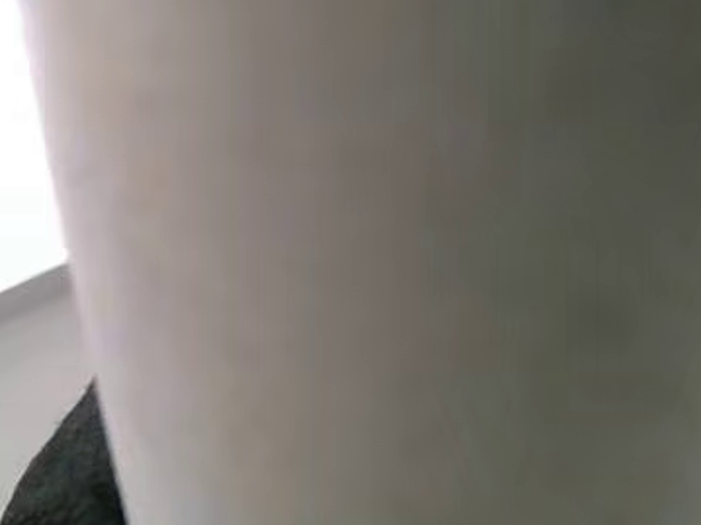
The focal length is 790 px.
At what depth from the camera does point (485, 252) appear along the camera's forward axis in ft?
0.15

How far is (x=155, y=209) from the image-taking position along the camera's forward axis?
0.178 feet

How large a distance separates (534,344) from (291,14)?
0.081 feet

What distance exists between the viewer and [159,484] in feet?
0.21

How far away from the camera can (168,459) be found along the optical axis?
0.06m

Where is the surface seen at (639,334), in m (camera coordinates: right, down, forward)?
(0.017, 0.004, 0.049)

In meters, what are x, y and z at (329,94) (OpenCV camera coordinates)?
(-0.001, -0.010, 0.046)

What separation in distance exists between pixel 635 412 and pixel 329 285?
0.02 m

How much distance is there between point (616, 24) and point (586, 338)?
1.9cm

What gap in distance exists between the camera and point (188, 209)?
53 mm

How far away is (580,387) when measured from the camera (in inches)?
2.00

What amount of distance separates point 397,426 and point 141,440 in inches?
0.92

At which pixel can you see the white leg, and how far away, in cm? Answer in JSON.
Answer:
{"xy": [452, 217], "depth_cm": 4.7}

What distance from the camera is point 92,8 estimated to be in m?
0.05

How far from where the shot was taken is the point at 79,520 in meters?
0.07
